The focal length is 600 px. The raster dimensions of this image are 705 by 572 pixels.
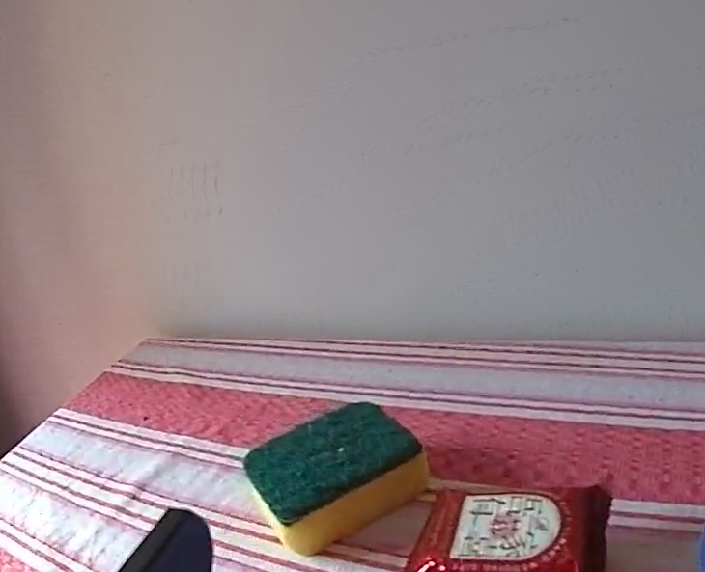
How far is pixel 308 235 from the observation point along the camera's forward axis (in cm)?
40.7

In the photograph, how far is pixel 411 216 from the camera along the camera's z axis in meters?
0.371

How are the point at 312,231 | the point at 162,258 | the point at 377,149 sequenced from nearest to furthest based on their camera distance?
1. the point at 377,149
2. the point at 312,231
3. the point at 162,258

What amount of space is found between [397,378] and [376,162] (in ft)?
0.443

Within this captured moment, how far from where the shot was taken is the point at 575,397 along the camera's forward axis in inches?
11.37

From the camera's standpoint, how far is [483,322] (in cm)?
37.7

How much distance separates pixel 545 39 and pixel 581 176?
8.2 cm

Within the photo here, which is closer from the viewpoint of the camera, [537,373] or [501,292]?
[537,373]

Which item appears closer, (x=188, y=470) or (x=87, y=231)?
(x=188, y=470)

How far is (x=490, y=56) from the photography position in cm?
31.3

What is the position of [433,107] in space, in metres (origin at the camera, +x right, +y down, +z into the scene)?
(0.045, -0.107, 0.338)

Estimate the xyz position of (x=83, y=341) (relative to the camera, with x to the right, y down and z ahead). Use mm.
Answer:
(-281, 51, 566)

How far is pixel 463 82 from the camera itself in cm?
32.5

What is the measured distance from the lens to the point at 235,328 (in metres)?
0.468

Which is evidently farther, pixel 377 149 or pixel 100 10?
pixel 100 10

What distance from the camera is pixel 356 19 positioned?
336 millimetres

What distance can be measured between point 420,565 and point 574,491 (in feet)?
0.195

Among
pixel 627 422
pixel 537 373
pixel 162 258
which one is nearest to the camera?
pixel 627 422

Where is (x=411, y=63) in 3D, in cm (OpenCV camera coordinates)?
(3.1, -13.3, 33.3)

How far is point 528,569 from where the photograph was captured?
165mm

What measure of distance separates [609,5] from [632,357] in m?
0.203

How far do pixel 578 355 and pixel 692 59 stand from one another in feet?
0.611

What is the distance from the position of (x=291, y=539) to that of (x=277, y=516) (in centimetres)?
1.3
